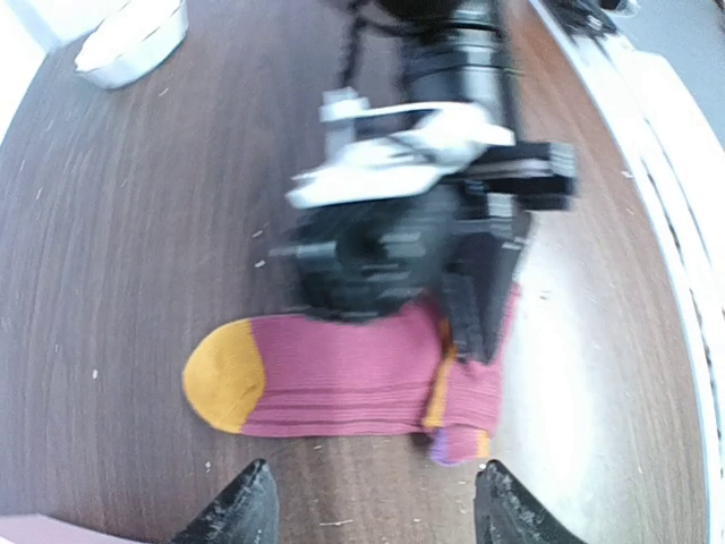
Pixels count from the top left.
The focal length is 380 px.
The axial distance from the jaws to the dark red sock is 10 cm.
